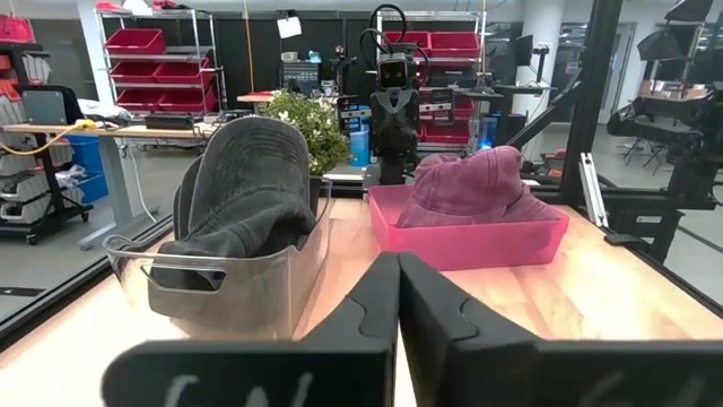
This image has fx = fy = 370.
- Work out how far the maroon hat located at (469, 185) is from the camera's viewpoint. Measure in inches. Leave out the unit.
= 19.3
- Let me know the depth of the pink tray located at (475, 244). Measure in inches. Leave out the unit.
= 20.0
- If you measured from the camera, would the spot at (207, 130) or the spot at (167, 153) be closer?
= spot at (207, 130)
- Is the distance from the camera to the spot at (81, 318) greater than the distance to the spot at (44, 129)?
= No.
